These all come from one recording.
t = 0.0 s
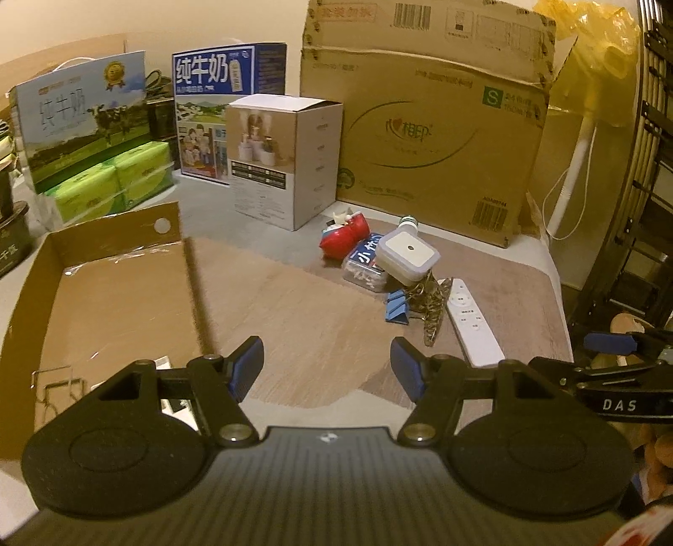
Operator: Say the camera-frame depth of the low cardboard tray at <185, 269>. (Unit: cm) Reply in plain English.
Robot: The low cardboard tray at <185, 269> sits 36.8 centimetres from the camera.
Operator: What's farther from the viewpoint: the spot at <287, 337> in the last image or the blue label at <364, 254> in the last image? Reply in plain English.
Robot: Between the blue label at <364, 254> in the last image and the spot at <287, 337> in the last image, the one that lies farther from the camera is the blue label at <364, 254> in the last image.
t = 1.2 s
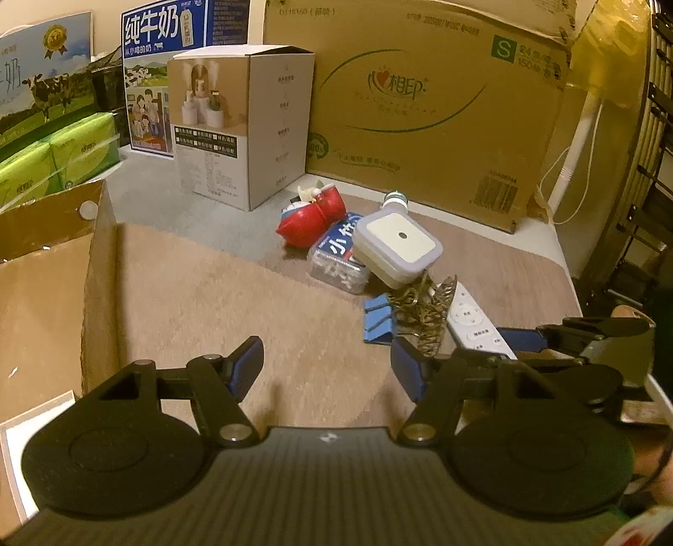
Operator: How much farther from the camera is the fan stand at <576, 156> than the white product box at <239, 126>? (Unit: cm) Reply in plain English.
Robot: The additional distance from the camera to the fan stand at <576, 156>, beyond the white product box at <239, 126>, is 31.4 centimetres.
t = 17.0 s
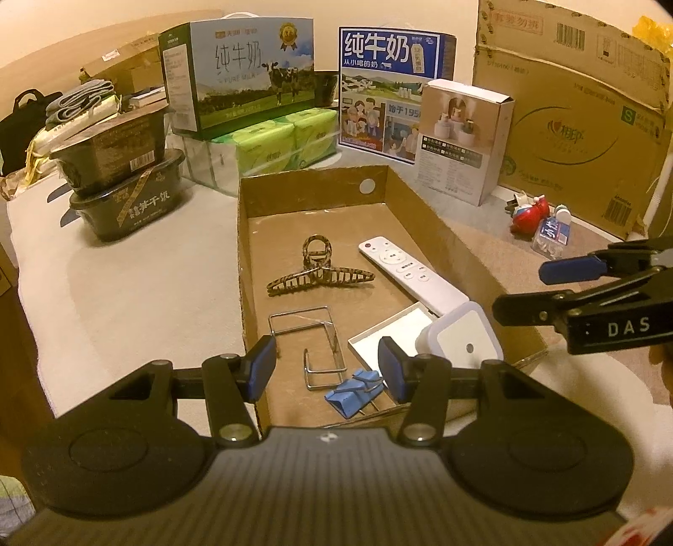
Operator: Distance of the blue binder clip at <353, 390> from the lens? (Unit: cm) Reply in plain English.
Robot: From the lens, the blue binder clip at <353, 390> is about 22.1 centimetres away.
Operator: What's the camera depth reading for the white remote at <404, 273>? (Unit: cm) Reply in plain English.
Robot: The white remote at <404, 273> appears at a camera distance of 32.0 centimetres.
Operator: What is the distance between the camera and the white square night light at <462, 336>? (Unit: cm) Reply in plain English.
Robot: Measured from the camera, the white square night light at <462, 336> is 21.4 centimetres away.
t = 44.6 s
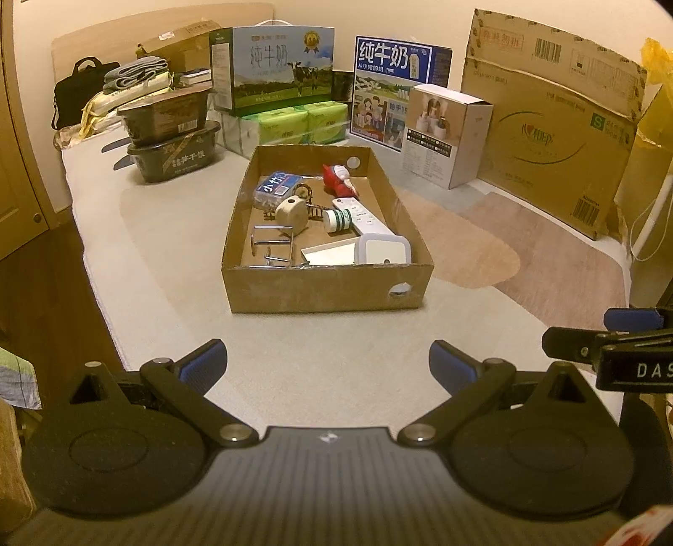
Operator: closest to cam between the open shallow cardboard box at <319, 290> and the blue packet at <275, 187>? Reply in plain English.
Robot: Between the open shallow cardboard box at <319, 290> and the blue packet at <275, 187>, the one closer to the camera is the open shallow cardboard box.
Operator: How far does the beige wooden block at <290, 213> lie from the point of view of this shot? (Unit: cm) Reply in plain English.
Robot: The estimated depth of the beige wooden block at <290, 213> from the camera is 39.5 centimetres.
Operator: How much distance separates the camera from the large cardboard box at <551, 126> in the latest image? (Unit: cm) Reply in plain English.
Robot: The large cardboard box at <551, 126> in the latest image has a depth from the camera of 45.4 centimetres.
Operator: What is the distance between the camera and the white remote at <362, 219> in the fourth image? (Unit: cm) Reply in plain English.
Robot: The camera's distance to the white remote at <362, 219> in the fourth image comes out to 44.0 centimetres.
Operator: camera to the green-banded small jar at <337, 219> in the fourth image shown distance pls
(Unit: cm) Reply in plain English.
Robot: Seen from the camera, the green-banded small jar at <337, 219> in the fourth image shown lies at a depth of 41.9 centimetres.
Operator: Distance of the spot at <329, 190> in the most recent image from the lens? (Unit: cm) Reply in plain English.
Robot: From the lens, the spot at <329, 190> in the most recent image is about 53.1 centimetres away.
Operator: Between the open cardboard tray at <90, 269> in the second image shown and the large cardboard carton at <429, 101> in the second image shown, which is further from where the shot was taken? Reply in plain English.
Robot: For the large cardboard carton at <429, 101> in the second image shown versus the open cardboard tray at <90, 269> in the second image shown, the deeper object is the large cardboard carton.
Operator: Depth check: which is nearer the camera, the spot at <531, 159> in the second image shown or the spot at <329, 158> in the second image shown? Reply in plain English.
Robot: Comparing the spot at <531, 159> in the second image shown with the spot at <329, 158> in the second image shown, the nearer to the camera is the spot at <531, 159> in the second image shown.
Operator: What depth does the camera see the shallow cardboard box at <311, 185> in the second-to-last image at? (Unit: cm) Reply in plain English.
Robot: Measured from the camera, the shallow cardboard box at <311, 185> in the second-to-last image is 41.8 centimetres away.
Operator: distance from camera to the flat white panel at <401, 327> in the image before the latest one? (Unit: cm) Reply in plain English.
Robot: The photo places the flat white panel at <401, 327> in the image before the latest one at a depth of 28.3 centimetres.
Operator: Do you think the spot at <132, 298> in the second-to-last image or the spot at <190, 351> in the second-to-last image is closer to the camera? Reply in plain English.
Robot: When the spot at <132, 298> in the second-to-last image and the spot at <190, 351> in the second-to-last image are compared by distance to the camera, the closer is the spot at <190, 351> in the second-to-last image.
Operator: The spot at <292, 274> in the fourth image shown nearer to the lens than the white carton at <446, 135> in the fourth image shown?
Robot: Yes
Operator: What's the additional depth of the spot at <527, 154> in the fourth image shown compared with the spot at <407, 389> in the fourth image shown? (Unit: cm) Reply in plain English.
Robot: The distance from the camera to the spot at <527, 154> in the fourth image shown minus the distance to the spot at <407, 389> in the fourth image shown comes out to 25.6 centimetres.
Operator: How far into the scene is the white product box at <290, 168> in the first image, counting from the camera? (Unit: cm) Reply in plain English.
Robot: Along the camera's viewing axis, the white product box at <290, 168> in the first image is 40.4 centimetres out.
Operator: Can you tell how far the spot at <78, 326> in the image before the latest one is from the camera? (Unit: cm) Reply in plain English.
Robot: The spot at <78, 326> in the image before the latest one lies at roughly 27.4 centimetres from the camera.
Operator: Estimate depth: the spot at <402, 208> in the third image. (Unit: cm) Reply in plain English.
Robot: The camera is separated from the spot at <402, 208> in the third image by 40.8 centimetres.
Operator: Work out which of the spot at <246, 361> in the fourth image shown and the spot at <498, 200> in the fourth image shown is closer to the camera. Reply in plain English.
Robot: Comparing the spot at <246, 361> in the fourth image shown with the spot at <498, 200> in the fourth image shown, the nearer to the camera is the spot at <246, 361> in the fourth image shown.
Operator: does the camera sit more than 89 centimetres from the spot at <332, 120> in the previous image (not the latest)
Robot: No
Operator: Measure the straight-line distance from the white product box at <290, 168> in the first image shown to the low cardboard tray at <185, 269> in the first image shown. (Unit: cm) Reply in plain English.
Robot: Taking depth into account, the white product box at <290, 168> in the first image shown and the low cardboard tray at <185, 269> in the first image shown are 19.1 centimetres apart.
